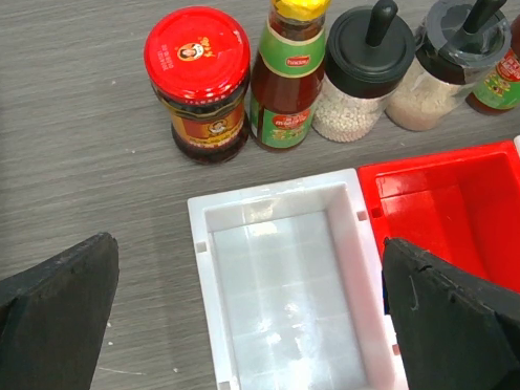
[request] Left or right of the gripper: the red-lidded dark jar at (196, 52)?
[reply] left
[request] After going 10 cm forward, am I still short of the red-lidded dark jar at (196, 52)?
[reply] yes
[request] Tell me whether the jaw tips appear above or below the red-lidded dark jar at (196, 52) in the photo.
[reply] below
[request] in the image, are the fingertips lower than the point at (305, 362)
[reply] no
